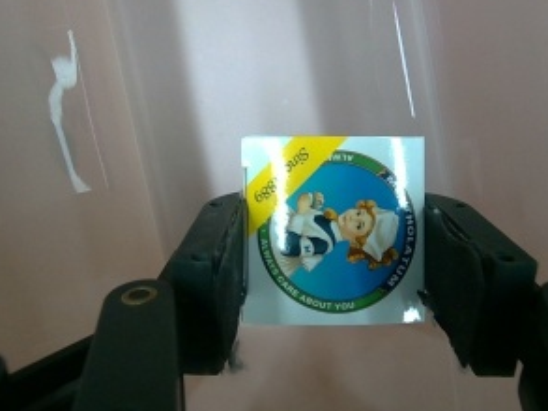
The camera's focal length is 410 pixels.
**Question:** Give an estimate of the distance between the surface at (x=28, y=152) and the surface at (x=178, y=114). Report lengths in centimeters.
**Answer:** 7.3 cm or so.

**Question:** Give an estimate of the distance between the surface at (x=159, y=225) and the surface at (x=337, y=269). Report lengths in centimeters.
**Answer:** 12.1 cm or so.

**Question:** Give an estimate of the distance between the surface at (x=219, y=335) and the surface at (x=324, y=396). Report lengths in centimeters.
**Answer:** 15.2 cm or so.

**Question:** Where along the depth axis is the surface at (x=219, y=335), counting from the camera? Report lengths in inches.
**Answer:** The camera is 3.0 in from the surface at (x=219, y=335).

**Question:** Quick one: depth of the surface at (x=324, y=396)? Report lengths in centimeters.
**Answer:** I'd say 20.5 cm.

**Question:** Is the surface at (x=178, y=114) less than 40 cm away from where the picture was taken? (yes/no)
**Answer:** Yes.

